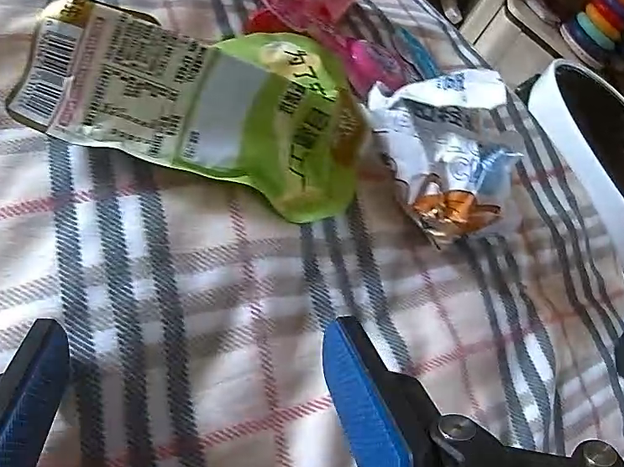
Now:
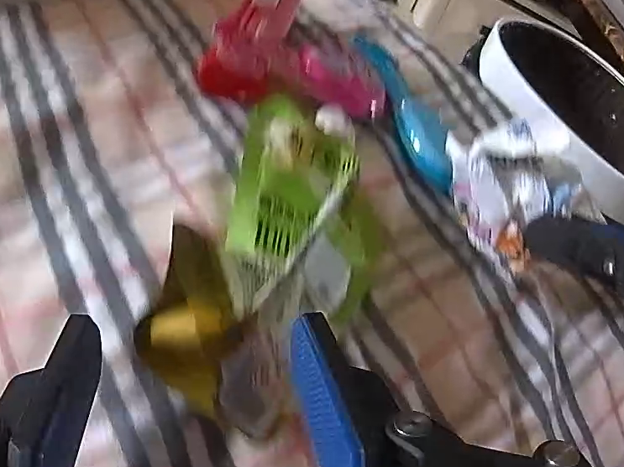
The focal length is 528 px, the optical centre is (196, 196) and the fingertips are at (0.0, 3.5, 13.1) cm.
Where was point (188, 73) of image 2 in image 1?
[237, 23]
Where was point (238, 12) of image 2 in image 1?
out of view
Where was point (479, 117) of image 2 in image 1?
[521, 144]
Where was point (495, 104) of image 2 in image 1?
[539, 134]
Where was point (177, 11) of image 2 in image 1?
out of view
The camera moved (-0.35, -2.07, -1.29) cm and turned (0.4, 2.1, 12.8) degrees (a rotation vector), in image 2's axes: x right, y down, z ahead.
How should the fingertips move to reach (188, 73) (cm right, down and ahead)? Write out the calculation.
Match in image 1: (237, 23)
Lens distortion: too large to triangulate
Estimated depth ≈ 25.3 cm
Right of the camera = (x - centre x) · depth / focal length = (188 - 196) · 25.3 / 528 = -0.4 cm
Down from the camera = (y - centre y) · depth / focal length = (73 - 196) · 25.3 / 528 = -5.9 cm
Offset = (right, down, depth) - fingertips = (-0.4, -5.9, 25.3) - (0.0, 3.5, 13.1) = (-0.4, -9.4, 12.2) cm
Between the fingers? no
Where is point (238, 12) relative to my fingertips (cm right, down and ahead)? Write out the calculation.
Match in image 1: out of view, so can't triangulate
Estimated depth ≈ 26.1 cm
Right of the camera ≈ 2.1 cm
Down from the camera ≈ -9.5 cm
Offset = (right, down, depth) - fingertips = (2.1, -9.5, 26.1) - (0.0, 3.5, 13.1) = (2.1, -13.0, 13.0) cm
Between the fingers? no
